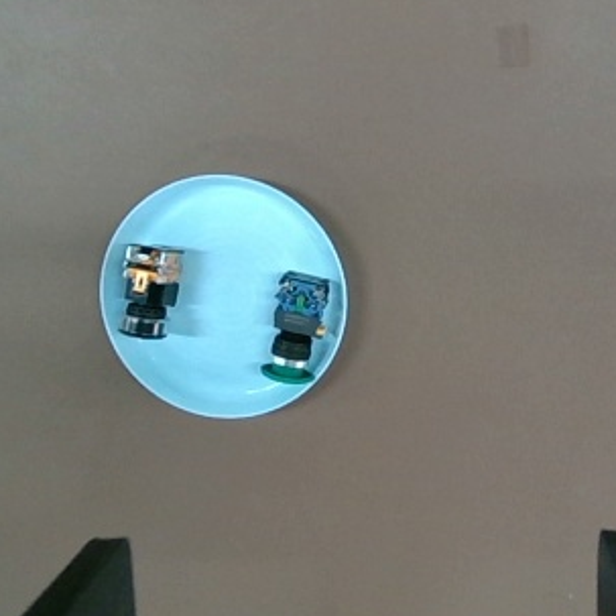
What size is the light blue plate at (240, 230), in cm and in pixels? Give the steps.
Real size ≈ 18.4 cm
Edge pixels: (100, 296), (346, 296)
Size in pixels = 346 − 100 = 246 px
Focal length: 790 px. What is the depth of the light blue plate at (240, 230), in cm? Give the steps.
Depth = focal length × real size / size in pixels = 790 × 18.4 / 246 = 59.1 cm
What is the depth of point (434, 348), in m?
0.600
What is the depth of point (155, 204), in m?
0.578
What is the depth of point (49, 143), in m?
0.586
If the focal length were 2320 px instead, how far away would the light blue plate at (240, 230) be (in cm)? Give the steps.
Depth = focal length × real size / size in pixels = 2320 × 18.4 / 246 = 173.5 cm
